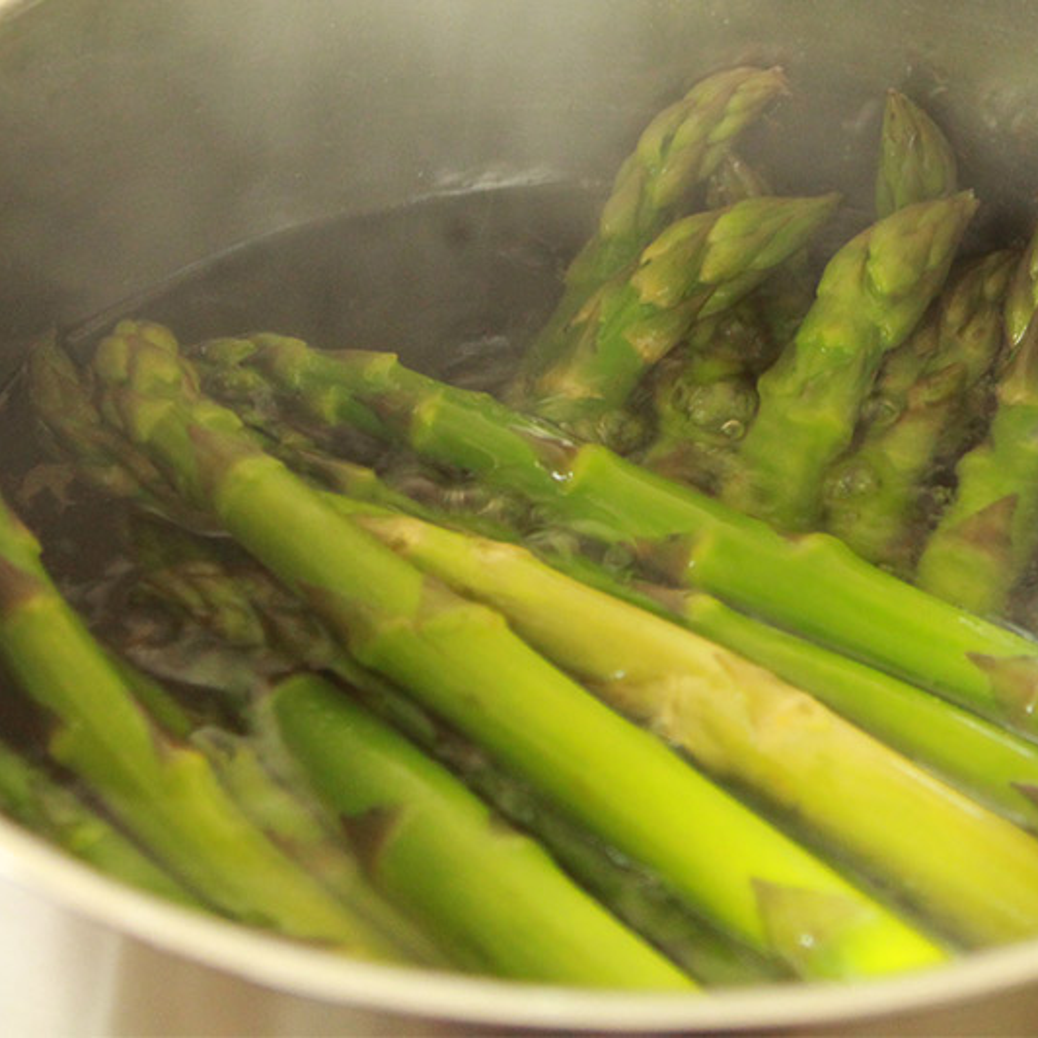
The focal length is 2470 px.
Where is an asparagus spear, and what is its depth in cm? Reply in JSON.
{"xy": [499, 680], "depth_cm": 29.7}
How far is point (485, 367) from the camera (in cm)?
38.4
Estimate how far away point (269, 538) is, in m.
0.327
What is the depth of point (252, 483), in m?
0.331
